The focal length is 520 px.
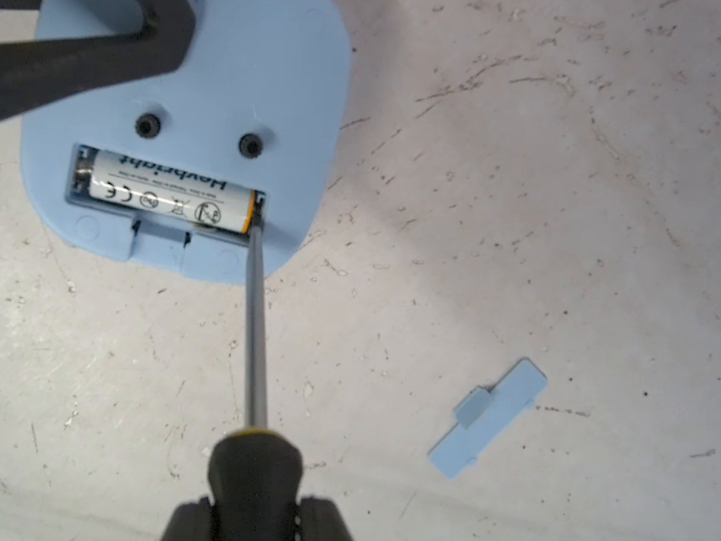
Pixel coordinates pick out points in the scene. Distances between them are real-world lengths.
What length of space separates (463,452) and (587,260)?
9.1 cm

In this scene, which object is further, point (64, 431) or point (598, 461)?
point (598, 461)

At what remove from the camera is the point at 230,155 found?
0.476 ft

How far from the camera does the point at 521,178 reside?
21.7 cm

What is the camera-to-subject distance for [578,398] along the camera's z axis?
25.4cm

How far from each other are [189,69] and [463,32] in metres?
0.106

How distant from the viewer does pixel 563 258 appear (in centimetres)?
23.3

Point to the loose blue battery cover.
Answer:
(489,419)

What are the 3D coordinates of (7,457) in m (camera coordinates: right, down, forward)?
(-0.140, 0.070, 0.187)

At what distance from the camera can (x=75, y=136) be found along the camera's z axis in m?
0.130

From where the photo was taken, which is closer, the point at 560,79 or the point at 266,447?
the point at 266,447

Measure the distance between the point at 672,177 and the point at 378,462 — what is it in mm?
160

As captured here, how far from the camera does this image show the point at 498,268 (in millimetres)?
226

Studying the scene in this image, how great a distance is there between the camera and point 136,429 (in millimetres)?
200

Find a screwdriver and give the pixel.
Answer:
(255,334)

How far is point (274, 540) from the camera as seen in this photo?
0.084 m

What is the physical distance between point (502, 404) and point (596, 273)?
0.063 metres

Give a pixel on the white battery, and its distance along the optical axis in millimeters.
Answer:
(168,189), 144 millimeters

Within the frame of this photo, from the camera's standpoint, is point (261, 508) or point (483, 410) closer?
point (261, 508)

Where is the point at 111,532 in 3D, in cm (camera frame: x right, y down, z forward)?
(-10.5, 10.3, 20.8)

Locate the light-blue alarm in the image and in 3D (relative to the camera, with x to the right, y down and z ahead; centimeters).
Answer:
(240,22), at (-3.3, -6.4, 13.6)
